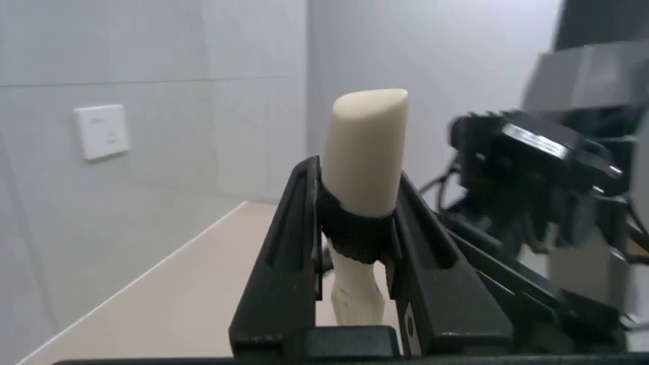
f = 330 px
The camera sees the socket at (101, 132) at a depth of 58 cm.
When pixel (138, 196) and pixel (226, 32) are compared by distance to the camera, the closer is pixel (138, 196).
The camera is separated from pixel (198, 326) by 60 cm.
The depth at pixel (197, 217) is 91 cm.
Checking pixel (101, 121) against pixel (169, 271), the one with less depth is pixel (101, 121).
Measured from the camera, pixel (154, 89) is 69 cm away.
distance from the socket at (101, 132) to pixel (197, 217) is roughly 38 cm
